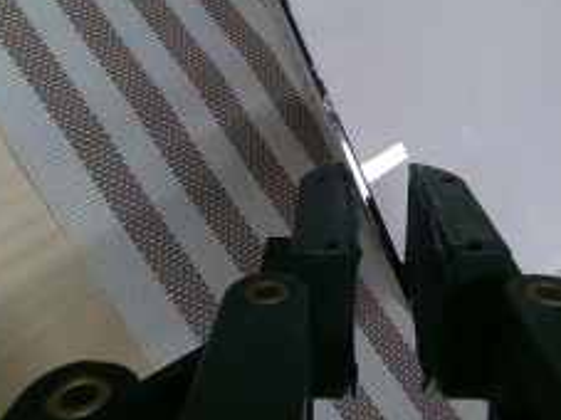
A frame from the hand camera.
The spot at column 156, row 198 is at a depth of 17.8 centimeters.
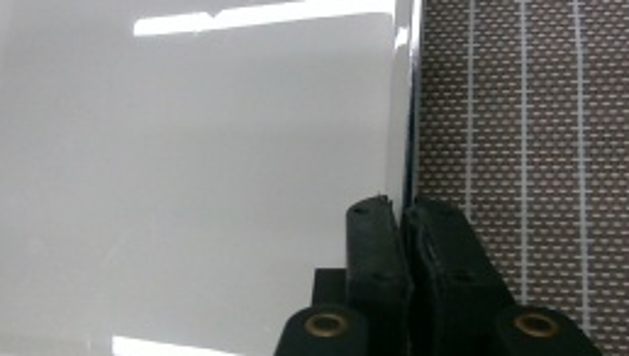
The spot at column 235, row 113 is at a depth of 14.0 centimeters.
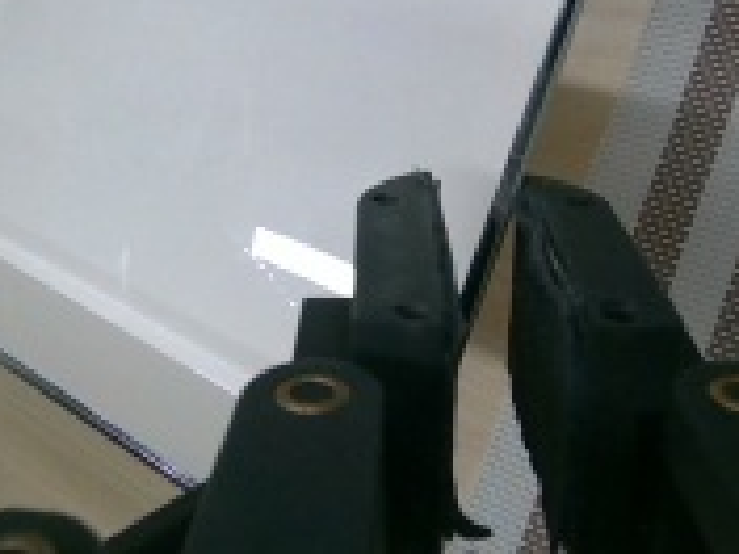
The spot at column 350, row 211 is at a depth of 14.2 centimeters.
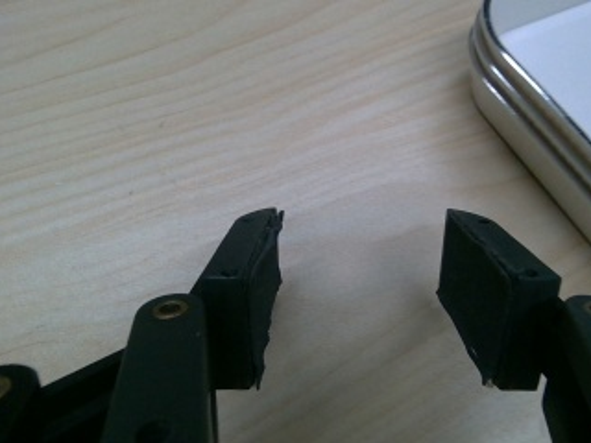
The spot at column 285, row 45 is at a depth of 15.7 centimeters.
